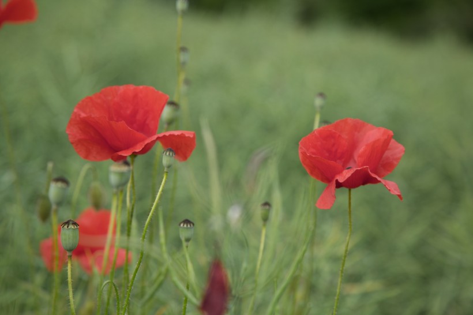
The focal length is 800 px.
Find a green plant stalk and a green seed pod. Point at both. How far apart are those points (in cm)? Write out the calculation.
Green plant stalk: at (128, 221), depth ≈ 46.0 cm
Green seed pod: at (69, 236), depth ≈ 42.3 cm
Difference in the image plane ≈ 2.7 cm
Depth difference = 46.0 - 42.3 = 3.7 cm
Total distance = √(difference in the image plane² + depth difference²) = √(2.7² + 3.7²) = 4.6 cm
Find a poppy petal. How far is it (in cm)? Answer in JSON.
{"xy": [373, 148], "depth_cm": 44.9}
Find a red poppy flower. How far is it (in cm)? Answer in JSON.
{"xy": [123, 125], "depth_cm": 44.6}
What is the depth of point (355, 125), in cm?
48.4
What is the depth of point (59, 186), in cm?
46.2
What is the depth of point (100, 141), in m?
0.464
